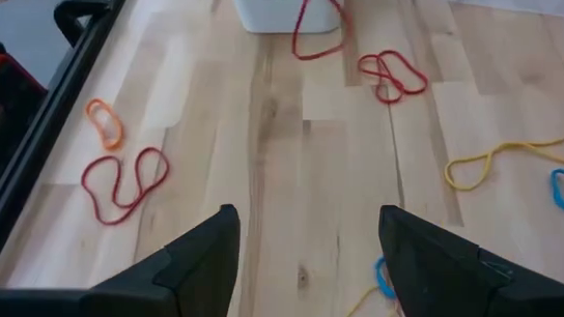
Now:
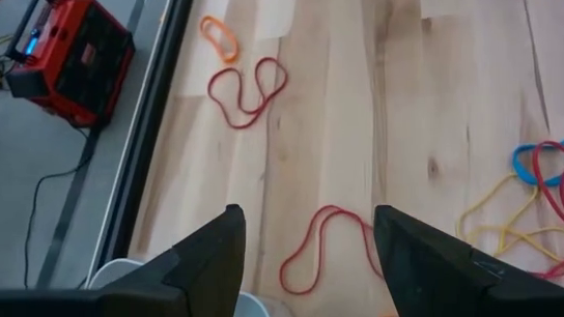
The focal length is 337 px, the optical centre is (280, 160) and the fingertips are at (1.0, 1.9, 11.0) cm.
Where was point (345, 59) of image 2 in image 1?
[228, 155]
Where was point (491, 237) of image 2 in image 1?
out of view
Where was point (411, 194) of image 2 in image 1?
[280, 304]
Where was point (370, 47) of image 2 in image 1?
[253, 144]
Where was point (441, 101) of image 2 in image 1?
[314, 203]
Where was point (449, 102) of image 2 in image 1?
[322, 205]
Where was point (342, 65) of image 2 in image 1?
[224, 162]
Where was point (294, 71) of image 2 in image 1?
[177, 165]
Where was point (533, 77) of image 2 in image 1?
[396, 184]
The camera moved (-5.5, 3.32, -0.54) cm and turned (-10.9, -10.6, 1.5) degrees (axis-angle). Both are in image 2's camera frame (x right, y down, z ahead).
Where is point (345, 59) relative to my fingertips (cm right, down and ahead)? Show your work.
Same point in image 1: (228, 155)
Lens distortion: small
Without the rotation = (228, 155) rotated by (10.9, 10.6, -1.5) degrees = (290, 91)
Shift in x = 290 - 345 = -55 px
Pixels from centre = 290 - 280 = 10 px
Depth = (focal length * move right - pixels from centre * move ahead) / shift = (337 * (-5.5) - 10 * (-0.54)) / (-55) = (-1853.5 - (-5.4)) / (-55) = -1848.1 / (-55) = 33.6 cm
Right of the camera = (x - centre x) * depth / focal length = (345 - 280) * 33.6 / 337 = 6.5 cm
Down from the camera = (y - centre y) * depth / focal length = (59 - 160) * 33.6 / 337 = -10.1 cm
From the fingertips = (right, down, depth) - fingertips = (6.5, -10.1, 33.6) - (1.0, 1.9, 11.0) = (5.5, -12.0, 22.6) cm
If I closed now, would that point be between the fingertips? no
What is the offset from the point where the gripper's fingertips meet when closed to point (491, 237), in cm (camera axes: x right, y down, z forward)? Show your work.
Same point in image 1: out of view, so can't triangulate
Estimated depth: about 24.0 cm
Right of the camera: about 15.2 cm
Down from the camera: about 5.6 cm
From the fingertips = (right, down, depth) - fingertips = (15.2, 5.6, 24.0) - (1.0, 1.9, 11.0) = (14.2, 3.7, 13.0) cm
If I closed now, would that point be between the fingertips? no
